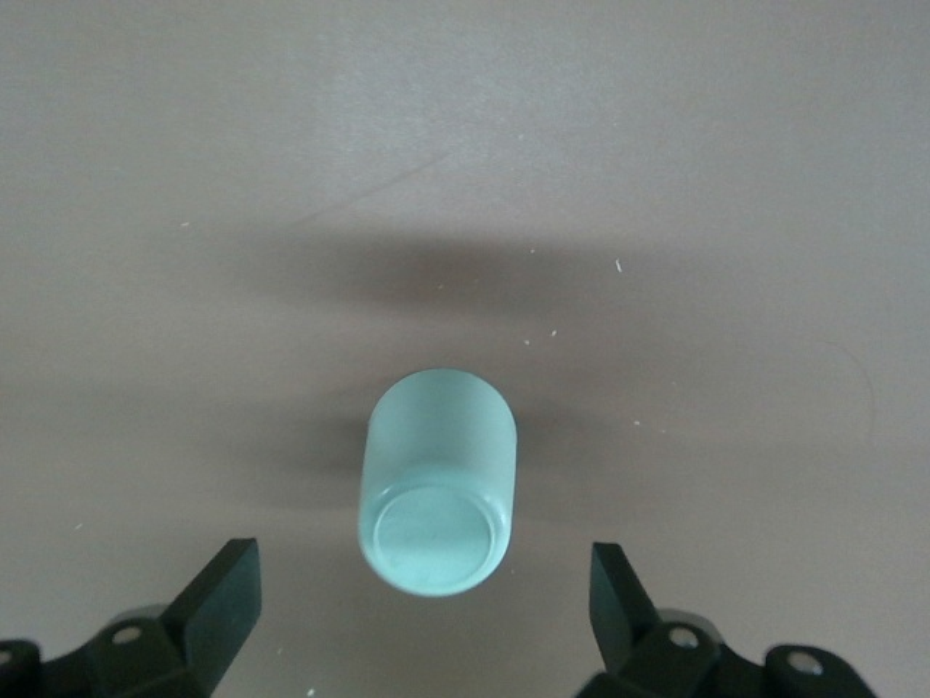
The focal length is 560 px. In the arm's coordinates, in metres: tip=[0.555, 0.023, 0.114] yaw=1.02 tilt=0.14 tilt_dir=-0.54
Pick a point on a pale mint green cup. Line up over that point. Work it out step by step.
Pale mint green cup: pixel (441, 447)
Spot straight below the gripper: (436, 503)
Gap right in the image ≈ 0.002 m
Gap up in the image ≈ 0.013 m
Image right, in the arm's axes = (cos(yaw), sin(yaw)) = (cos(1.02), sin(1.02)) = (0.523, 0.852)
Image up, in the arm's axes = (-sin(yaw), cos(yaw)) = (-0.852, 0.523)
Move = gap right * image right + gap up * image up = 0.002 * (0.523, 0.852) + 0.013 * (-0.852, 0.523) = (-0.010, 0.009) m
New position = tip + move = (0.555, 0.023) + (-0.010, 0.009) = (0.545, 0.032) m
Length of the move = sqrt((-0.010)^2 + 0.009^2) = 0.013 m
Lined up before the move (within 0.02 m)? 0.013 < 0.02, so yes
